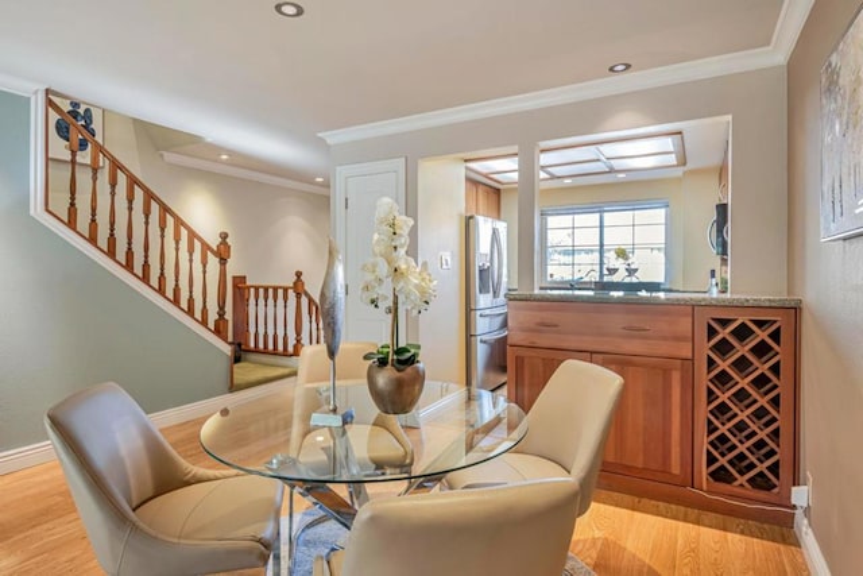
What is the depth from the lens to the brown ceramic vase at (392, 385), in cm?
176.4
